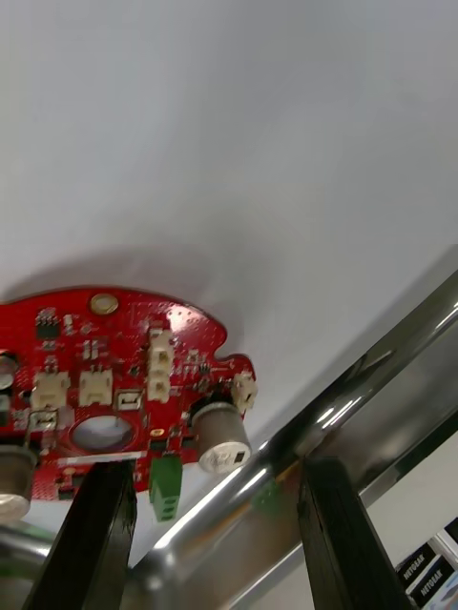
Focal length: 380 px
Estimate the real-world distance between the circuit board at (115,382) and the metal tray at (383,382).
Answer: 0.095 m
Along the viewing direction, how far away is the circuit board at (115,382)?
Answer: 0.104 m
Checking: how far is the metal tray at (383,382) from my camera right now?
Answer: 0.137 m
How far from the camera would you say point (70,190) is?
Answer: 0.092 m
Say the depth of point (301,545).
Answer: 0.130 m
